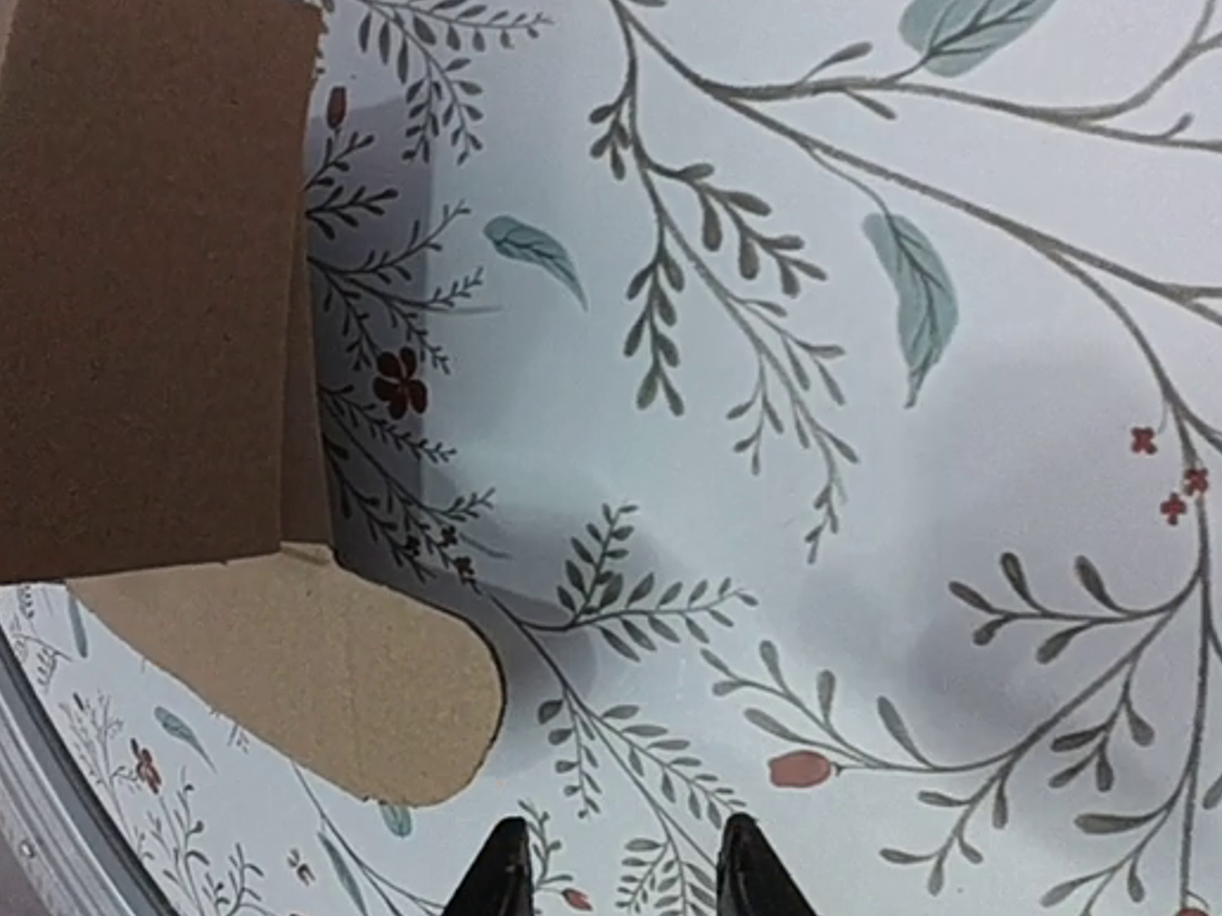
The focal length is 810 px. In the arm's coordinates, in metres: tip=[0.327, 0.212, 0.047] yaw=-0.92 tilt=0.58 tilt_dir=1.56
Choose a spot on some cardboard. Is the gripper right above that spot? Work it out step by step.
Cardboard: pixel (117, 392)
Where the gripper would land: (733, 728)
Offset right in the picture ~ -0.064 m
Offset up in the picture ~ 0.060 m
Picture right, in the arm's axes = (cos(yaw), sin(yaw)) = (cos(-0.92), sin(-0.92)) = (0.606, -0.796)
Picture up, in the arm's axes = (-sin(yaw), cos(yaw)) = (0.796, 0.606)
Move = offset right * picture right + offset up * picture up = -0.064 * (0.606, -0.796) + 0.060 * (0.796, 0.606) = (0.009, 0.087) m
New position = tip + move = (0.327, 0.212) + (0.009, 0.087) = (0.336, 0.299) m
Length of the move = sqrt(0.009**2 + 0.087**2) = 0.087 m
Lined up (within 0.02 m)? 0.087 >= 0.02, so no
